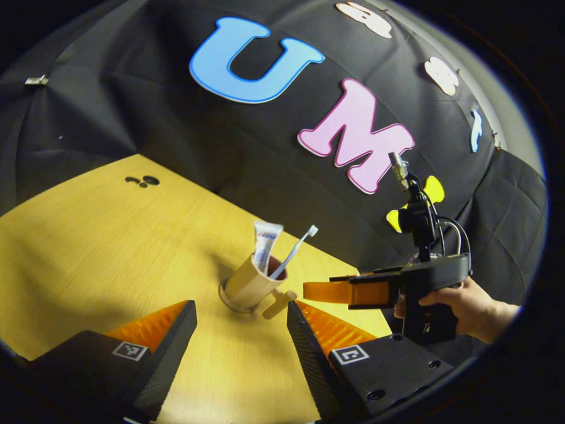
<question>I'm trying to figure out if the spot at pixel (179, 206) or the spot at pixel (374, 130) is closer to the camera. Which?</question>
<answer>spot at pixel (179, 206)</answer>
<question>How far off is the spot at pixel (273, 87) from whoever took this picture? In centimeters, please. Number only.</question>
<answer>45.1</answer>
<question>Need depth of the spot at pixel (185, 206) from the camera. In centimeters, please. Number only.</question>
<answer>48.0</answer>
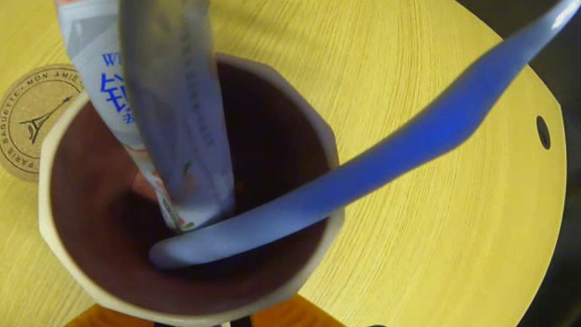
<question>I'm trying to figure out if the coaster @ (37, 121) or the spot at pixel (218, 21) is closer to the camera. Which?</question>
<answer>coaster @ (37, 121)</answer>
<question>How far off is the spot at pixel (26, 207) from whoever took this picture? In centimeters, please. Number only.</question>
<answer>12.6</answer>
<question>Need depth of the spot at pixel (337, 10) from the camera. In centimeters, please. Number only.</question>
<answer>23.5</answer>
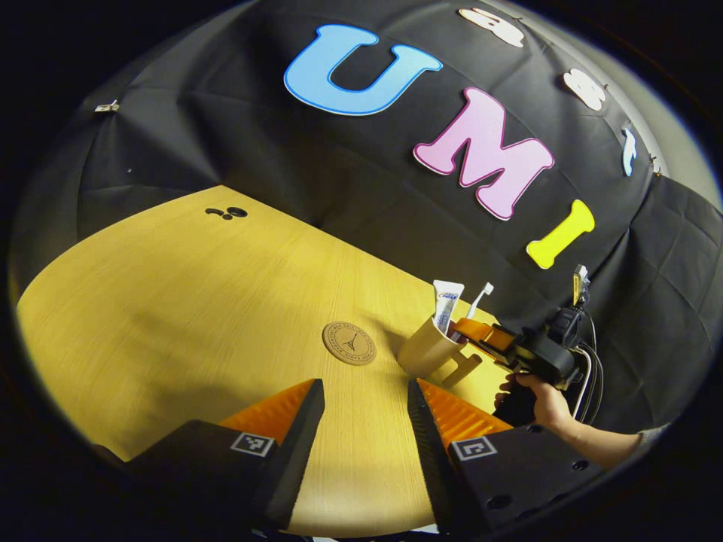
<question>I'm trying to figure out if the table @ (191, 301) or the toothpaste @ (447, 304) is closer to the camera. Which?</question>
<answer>table</answer>
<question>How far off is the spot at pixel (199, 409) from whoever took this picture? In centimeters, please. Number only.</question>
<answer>14.6</answer>
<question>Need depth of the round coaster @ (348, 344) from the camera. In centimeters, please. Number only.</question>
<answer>33.2</answer>
